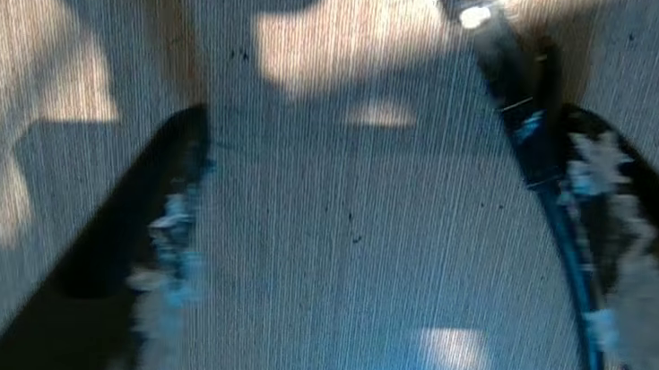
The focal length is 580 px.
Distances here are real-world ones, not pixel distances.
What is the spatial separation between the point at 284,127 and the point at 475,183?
4.7cm

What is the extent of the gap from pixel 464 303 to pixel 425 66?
65 mm

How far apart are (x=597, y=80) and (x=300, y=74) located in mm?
65

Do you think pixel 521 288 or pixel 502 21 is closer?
pixel 502 21

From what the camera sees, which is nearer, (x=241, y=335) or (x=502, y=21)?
(x=502, y=21)

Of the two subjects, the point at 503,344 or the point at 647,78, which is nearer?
the point at 647,78

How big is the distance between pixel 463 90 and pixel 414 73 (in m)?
0.011

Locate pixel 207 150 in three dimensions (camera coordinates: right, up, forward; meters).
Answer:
(-0.028, 0.008, 0.132)

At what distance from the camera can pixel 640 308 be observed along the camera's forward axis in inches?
3.57

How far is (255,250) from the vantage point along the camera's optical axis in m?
0.149

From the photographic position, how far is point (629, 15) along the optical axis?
11.8 centimetres

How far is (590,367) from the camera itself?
0.163 meters

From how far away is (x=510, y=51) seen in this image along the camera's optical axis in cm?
12.1

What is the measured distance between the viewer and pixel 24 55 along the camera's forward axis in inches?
5.05

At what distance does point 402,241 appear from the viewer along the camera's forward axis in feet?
0.481

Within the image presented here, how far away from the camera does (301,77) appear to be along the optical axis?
12.8 centimetres

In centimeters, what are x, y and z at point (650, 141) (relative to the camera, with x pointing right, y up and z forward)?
(7.3, 1.0, 13.1)

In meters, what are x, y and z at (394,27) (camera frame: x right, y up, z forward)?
(0.014, 0.034, 0.122)

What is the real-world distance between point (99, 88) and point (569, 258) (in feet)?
0.392

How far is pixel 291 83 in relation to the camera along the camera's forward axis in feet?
0.423

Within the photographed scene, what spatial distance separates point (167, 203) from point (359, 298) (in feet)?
0.241
